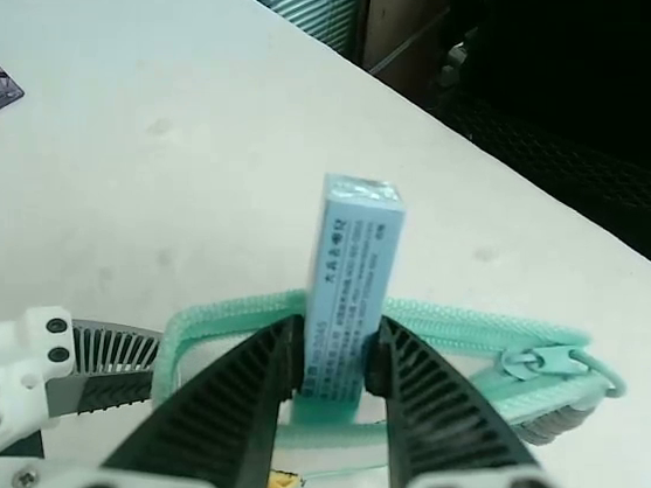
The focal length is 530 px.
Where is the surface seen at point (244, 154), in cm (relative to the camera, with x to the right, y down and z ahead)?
(-6.6, -7.3, 43.4)

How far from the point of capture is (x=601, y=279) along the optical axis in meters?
0.41

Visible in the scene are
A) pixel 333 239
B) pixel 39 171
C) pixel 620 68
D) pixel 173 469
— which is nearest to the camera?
pixel 173 469

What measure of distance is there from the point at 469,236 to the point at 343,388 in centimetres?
29.6

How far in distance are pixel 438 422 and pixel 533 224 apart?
36.9cm

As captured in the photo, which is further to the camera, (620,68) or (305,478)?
(620,68)

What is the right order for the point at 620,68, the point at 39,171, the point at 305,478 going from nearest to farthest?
the point at 305,478 < the point at 39,171 < the point at 620,68

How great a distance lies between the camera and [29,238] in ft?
1.20

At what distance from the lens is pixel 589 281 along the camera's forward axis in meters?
0.40

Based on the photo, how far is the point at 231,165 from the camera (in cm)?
42.6

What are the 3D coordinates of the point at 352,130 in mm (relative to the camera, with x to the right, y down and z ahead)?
(24, -101, 467)

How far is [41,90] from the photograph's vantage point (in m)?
0.45

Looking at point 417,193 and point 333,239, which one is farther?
point 417,193

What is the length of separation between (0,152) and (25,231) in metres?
0.08

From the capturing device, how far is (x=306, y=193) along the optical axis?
1.368 feet

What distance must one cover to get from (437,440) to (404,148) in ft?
1.29

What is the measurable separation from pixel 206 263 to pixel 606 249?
0.32 m

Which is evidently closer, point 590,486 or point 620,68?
point 590,486

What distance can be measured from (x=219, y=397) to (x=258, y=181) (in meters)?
0.33

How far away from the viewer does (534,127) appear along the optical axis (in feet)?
2.25

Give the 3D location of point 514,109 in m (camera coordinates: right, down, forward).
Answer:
(0.253, -0.181, 0.695)

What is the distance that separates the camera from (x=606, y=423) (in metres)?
0.34

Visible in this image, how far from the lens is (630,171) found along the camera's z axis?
63.4 centimetres
